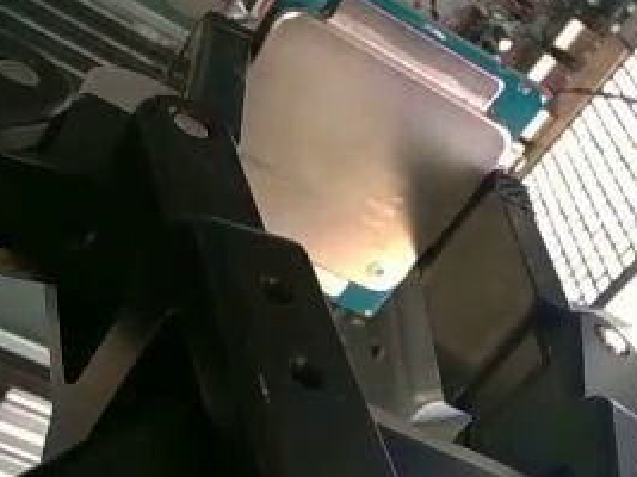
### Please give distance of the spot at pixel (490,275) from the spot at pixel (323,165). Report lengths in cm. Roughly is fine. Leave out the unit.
3

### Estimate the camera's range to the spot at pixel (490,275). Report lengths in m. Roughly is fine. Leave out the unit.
0.14

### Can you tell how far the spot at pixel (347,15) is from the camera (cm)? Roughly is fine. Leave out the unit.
13

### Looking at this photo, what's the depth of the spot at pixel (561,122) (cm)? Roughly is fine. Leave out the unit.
37

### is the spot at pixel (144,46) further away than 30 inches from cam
No

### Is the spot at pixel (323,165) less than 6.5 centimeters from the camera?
No

